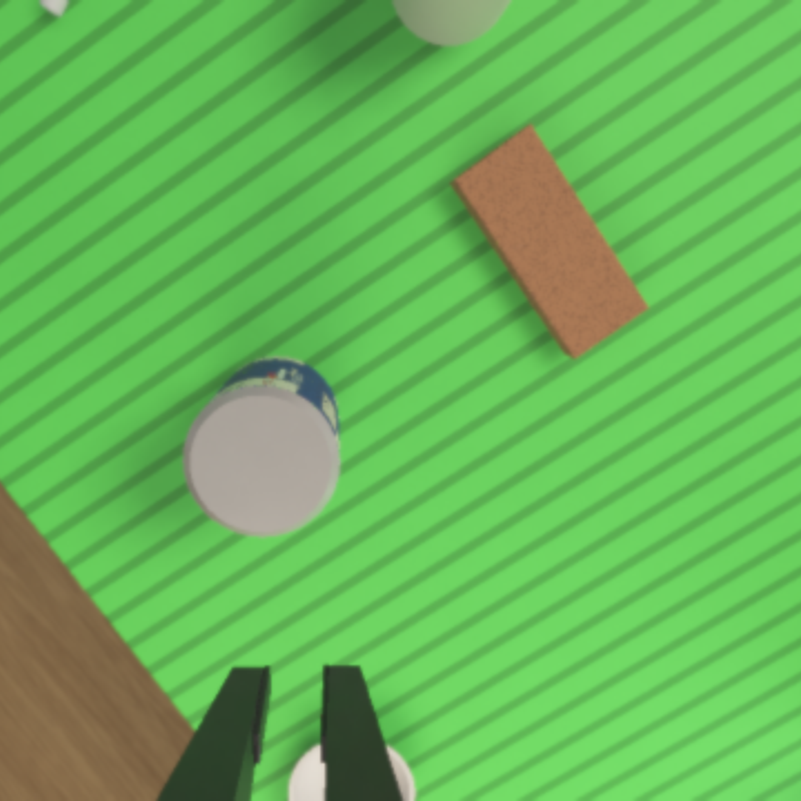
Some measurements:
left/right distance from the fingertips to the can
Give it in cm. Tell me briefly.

2.6 cm left, approximately.

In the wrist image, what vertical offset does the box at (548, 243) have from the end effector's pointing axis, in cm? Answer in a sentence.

The box at (548, 243) is 7.9 cm up.

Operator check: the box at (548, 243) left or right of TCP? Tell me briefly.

Right, as far as I can tell.

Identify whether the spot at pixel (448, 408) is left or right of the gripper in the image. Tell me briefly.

Confirmed: right.

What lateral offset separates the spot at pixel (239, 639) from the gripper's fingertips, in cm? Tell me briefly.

From here, 5.7 cm left.

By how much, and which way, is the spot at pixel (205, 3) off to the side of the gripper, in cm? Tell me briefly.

Just about 6.6 cm left.

